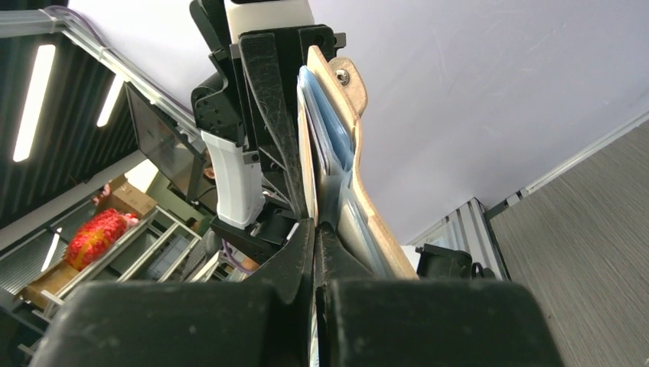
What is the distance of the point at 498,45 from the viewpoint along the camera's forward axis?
22.11 inches

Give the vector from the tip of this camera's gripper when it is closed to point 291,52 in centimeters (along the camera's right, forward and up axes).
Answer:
(-1.6, 6.7, 10.7)

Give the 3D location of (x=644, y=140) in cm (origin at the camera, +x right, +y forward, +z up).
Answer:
(46.5, 47.0, 6.8)

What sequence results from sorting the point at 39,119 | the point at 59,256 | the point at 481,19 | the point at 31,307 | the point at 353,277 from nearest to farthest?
the point at 353,277, the point at 481,19, the point at 39,119, the point at 31,307, the point at 59,256

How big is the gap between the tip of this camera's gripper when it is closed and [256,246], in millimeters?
351

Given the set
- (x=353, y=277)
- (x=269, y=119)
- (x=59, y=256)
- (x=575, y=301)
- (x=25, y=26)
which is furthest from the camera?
(x=59, y=256)

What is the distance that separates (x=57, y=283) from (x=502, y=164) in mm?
3835

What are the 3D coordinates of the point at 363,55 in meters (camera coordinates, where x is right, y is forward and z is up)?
(0.081, 0.616, 0.247)

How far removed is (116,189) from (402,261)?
14.587 ft

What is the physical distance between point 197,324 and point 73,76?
3.518 meters

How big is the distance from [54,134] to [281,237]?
3535 mm

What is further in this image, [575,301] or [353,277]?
[575,301]

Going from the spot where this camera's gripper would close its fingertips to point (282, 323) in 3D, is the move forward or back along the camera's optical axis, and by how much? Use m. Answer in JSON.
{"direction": "back", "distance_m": 0.101}

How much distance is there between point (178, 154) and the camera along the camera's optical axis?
0.680m

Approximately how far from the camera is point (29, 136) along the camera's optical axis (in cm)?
268.9

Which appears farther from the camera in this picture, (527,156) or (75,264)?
(75,264)

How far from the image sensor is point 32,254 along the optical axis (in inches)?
135.52

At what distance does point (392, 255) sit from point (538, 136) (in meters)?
0.665

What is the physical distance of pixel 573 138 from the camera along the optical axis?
0.611m

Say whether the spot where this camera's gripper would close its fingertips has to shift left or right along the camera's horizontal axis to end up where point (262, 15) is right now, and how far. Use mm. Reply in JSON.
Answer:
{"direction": "left", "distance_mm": 35}

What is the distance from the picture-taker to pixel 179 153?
0.666 m

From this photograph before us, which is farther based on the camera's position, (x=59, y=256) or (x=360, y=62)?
(x=59, y=256)

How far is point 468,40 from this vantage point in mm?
567

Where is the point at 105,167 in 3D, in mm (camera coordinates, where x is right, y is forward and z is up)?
(-2821, 4318, 261)

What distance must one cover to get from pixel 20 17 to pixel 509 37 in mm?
879

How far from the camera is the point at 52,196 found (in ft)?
12.170

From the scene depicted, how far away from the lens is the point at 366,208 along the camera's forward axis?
0.368 feet
